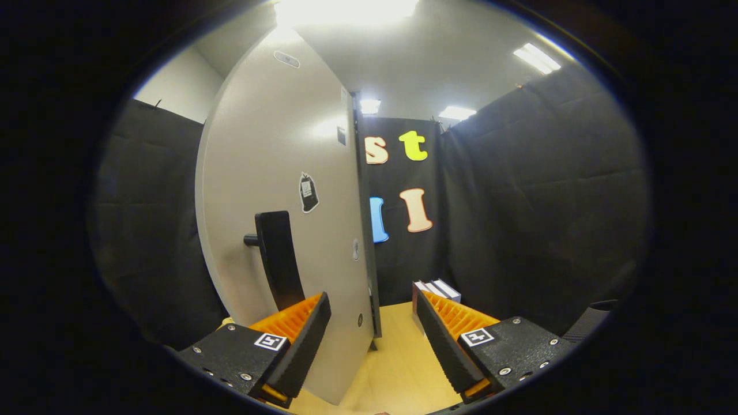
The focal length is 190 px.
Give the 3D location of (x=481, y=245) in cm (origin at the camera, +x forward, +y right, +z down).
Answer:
(94.7, 62.2, 20.2)

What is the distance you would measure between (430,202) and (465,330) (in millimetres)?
1217

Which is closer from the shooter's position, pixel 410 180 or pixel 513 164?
pixel 513 164

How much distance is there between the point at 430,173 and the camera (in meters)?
1.276

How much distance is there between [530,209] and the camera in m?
0.637

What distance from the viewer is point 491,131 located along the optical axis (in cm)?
83.0

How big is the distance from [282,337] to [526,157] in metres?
1.021

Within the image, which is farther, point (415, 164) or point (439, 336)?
point (415, 164)

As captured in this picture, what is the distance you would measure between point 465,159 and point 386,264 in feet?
3.077

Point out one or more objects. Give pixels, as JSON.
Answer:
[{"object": "cabinet door", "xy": [277, 189]}, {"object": "tabletop", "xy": [397, 358]}]

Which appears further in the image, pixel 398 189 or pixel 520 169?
pixel 398 189

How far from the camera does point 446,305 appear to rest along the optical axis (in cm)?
11.2

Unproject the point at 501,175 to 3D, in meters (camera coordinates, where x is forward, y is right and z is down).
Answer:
(0.809, 0.672, -0.239)

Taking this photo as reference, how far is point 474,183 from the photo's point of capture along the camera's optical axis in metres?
1.026

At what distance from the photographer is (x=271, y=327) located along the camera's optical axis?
0.265 ft

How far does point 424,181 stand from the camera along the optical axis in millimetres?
1257

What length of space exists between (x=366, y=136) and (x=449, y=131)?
64.1 cm

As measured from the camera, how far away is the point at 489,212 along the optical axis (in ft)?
2.971
